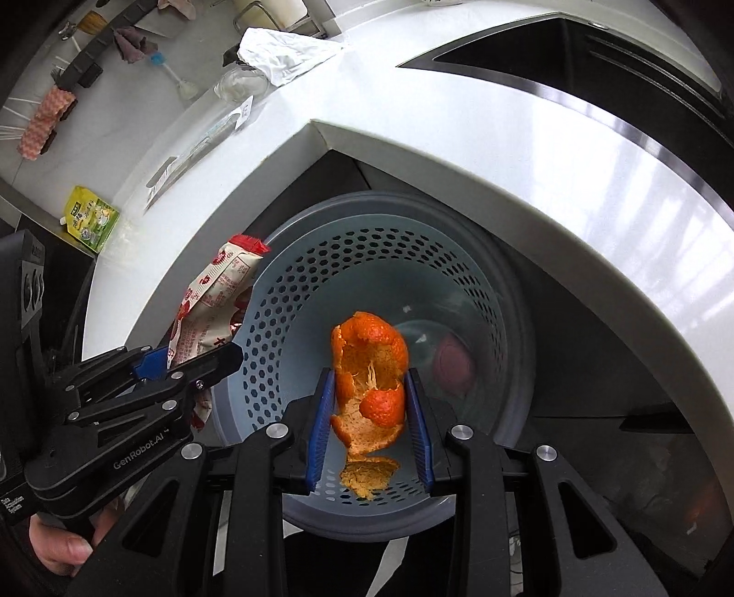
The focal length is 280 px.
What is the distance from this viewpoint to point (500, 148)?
0.356ft

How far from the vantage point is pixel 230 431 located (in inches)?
8.18

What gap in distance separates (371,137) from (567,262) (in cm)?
13.1

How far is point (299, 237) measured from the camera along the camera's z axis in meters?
0.248

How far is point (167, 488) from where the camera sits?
0.047 metres

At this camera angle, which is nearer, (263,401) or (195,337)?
(195,337)

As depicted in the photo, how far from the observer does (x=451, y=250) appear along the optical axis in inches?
8.05

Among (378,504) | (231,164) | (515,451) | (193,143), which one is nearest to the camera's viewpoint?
(515,451)

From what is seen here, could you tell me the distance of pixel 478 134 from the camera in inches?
4.58

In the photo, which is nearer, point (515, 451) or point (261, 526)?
point (261, 526)

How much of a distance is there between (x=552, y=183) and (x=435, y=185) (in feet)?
0.219

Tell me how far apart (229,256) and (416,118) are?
0.435 feet

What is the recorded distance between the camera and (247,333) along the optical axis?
0.264m

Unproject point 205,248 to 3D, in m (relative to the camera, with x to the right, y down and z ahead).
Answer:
(-0.137, -0.054, 0.205)

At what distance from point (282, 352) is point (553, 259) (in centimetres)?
28.0

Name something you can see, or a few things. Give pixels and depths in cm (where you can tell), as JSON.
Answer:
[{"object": "wrapper", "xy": [215, 294], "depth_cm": 12.8}, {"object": "bin", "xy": [285, 294], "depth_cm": 28.8}, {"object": "orange peel", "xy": [371, 381], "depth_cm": 11.3}, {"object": "green-yellow pouch", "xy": [92, 218]}]

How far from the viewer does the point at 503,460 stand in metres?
0.067

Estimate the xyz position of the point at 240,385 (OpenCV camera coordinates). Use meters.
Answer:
(-0.124, 0.069, 0.247)
